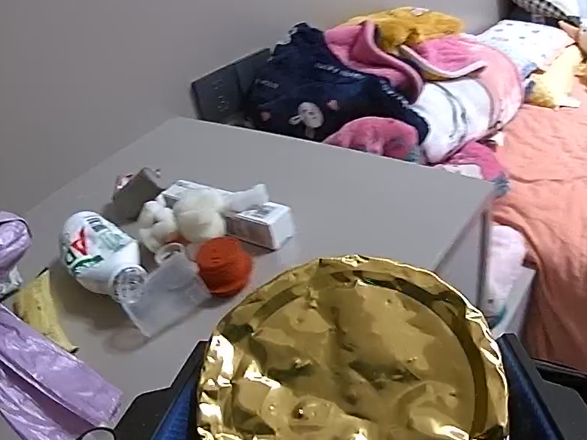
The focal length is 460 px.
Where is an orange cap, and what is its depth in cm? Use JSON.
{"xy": [226, 267], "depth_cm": 32.1}
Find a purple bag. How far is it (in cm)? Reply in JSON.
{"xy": [42, 389], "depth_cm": 15.2}
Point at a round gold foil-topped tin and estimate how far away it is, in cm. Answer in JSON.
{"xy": [356, 399], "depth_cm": 9.2}
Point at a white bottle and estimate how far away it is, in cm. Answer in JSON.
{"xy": [100, 256], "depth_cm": 35.0}
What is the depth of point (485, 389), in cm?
8.9
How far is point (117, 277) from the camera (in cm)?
30.8
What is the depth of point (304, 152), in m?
0.50
